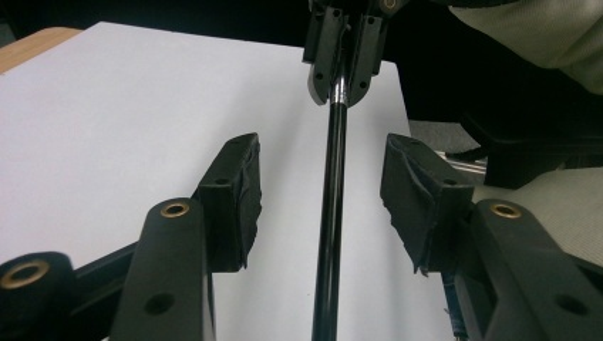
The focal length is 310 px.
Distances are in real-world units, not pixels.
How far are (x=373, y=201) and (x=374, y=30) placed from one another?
170 millimetres

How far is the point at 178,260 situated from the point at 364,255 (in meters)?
0.20

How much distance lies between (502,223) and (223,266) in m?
0.07

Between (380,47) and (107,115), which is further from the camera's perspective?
(107,115)

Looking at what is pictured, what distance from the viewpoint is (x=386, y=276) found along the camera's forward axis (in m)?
0.23

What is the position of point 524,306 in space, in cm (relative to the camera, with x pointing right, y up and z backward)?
(3.7, -2.3, -5.1)

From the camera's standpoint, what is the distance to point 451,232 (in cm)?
8.0

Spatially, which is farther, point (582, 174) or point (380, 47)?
point (582, 174)

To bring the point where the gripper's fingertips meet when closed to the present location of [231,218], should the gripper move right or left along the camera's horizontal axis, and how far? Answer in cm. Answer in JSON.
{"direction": "left", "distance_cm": 2.3}

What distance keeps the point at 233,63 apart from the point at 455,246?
0.45 metres

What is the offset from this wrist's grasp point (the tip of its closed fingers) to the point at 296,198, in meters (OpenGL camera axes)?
(-0.009, -0.029, -0.167)

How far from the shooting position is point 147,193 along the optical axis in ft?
0.86

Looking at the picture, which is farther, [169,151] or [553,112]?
[553,112]

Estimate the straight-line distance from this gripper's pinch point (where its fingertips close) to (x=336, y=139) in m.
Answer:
0.02

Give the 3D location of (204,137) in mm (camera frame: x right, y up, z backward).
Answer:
(-103, 36, -327)

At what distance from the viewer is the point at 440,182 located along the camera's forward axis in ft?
0.25

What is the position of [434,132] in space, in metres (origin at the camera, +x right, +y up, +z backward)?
(0.619, 0.177, -1.434)

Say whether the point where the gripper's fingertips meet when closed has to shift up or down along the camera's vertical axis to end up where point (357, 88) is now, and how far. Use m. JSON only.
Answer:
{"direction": "up", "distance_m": 0.033}

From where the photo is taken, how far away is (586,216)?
0.24 meters

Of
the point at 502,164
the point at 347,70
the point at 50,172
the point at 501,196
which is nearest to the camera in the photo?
the point at 347,70

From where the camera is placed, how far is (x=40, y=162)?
27.7 centimetres

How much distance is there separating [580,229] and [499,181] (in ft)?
0.50

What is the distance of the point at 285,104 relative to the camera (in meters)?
0.39

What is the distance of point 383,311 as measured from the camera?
20.6 cm

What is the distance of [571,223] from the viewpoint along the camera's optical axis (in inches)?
9.52

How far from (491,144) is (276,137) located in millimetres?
248

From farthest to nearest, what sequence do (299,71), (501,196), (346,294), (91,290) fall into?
1. (299,71)
2. (501,196)
3. (346,294)
4. (91,290)
